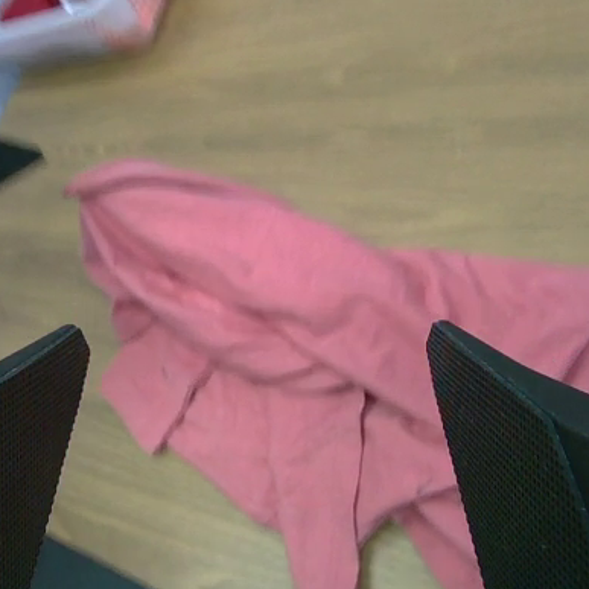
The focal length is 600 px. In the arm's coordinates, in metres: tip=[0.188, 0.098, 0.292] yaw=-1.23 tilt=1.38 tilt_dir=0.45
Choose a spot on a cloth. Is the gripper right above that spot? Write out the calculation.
Cloth: at (270, 362)
Where the gripper would land: (482, 470)
Gap right in the picture ≈ -0.146 m
Gap up in the picture ≈ 0.091 m
Picture right, in the arm's axes = (cos(yaw), sin(yaw)) = (cos(-1.23), sin(-1.23)) = (0.334, -0.942)
Picture up, in the arm's axes = (-sin(yaw), cos(yaw)) = (0.942, 0.334)
Move = gap right · picture right + gap up · picture up = -0.146 · (0.334, -0.942) + 0.091 · (0.942, 0.334) = (0.037, 0.168) m
Target = tip + move = (0.188, 0.098) + (0.037, 0.168) = (0.225, 0.266) m
Distance to move = √(0.037² + 0.168²) = 0.172 m
Lined up (within 0.02 m)? 0.172 ≥ 0.02, so no
